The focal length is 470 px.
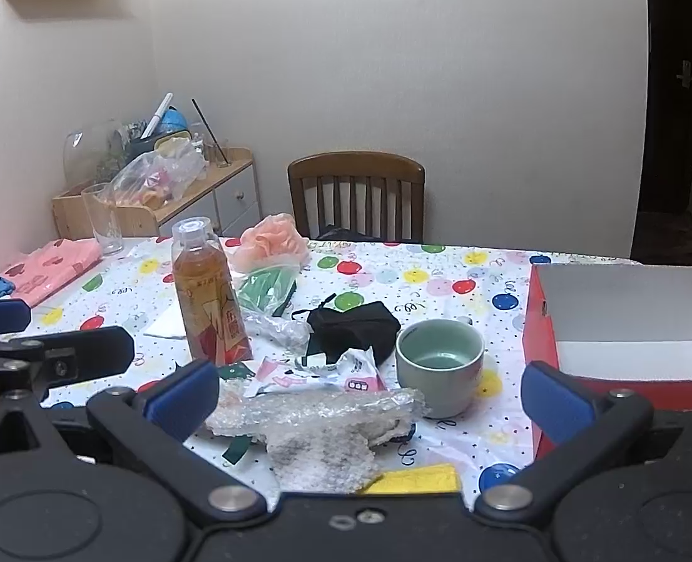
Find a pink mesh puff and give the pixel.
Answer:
(270, 242)

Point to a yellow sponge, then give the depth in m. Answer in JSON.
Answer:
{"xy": [414, 481], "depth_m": 0.361}

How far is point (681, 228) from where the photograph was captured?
2.461 m

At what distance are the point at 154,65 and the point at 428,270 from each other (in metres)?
1.269

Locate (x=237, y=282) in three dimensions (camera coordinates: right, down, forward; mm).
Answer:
(-173, 3, 730)

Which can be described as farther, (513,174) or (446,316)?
(513,174)

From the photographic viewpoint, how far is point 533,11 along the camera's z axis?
1.108m

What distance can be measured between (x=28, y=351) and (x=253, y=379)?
0.352m

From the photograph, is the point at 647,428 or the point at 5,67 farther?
the point at 5,67

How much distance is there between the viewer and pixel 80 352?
0.484ft

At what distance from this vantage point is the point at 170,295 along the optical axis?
28.85 inches

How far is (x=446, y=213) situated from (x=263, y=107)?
0.683 meters

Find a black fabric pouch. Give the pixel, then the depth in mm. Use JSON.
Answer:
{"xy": [355, 324], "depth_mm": 517}

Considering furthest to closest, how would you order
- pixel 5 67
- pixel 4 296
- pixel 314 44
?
1. pixel 314 44
2. pixel 5 67
3. pixel 4 296

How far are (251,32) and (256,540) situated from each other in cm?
152.2

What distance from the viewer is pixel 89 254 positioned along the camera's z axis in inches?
33.59

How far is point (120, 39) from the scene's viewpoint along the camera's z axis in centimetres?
119.8

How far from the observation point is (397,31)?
1225 millimetres

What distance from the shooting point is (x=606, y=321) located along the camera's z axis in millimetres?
505

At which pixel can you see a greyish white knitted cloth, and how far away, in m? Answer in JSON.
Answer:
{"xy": [320, 455], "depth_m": 0.367}

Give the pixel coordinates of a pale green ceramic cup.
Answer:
(439, 361)

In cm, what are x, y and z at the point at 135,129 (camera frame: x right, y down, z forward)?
(-65.7, -45.7, 128.4)
